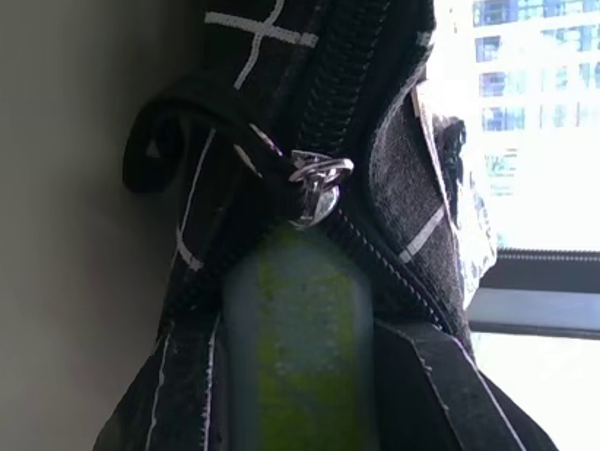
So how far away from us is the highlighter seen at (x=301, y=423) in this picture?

Approximately 0.081 metres.

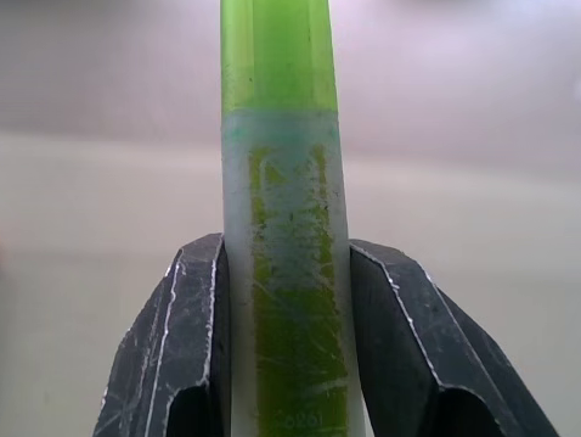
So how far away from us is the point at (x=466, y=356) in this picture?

Approximately 0.064 metres.

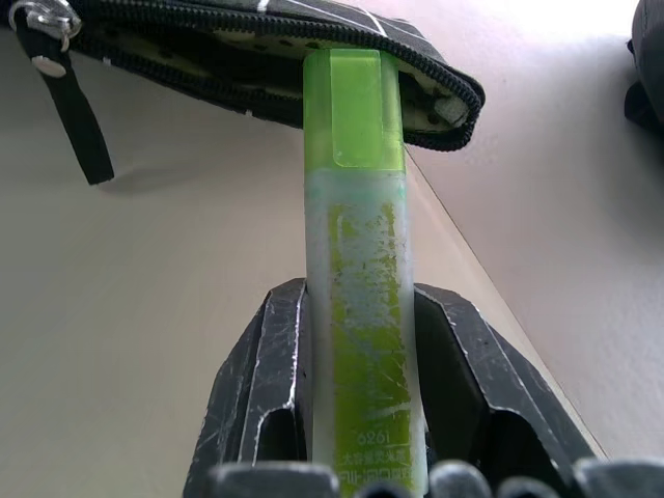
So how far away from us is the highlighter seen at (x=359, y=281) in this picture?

Approximately 0.085 metres.

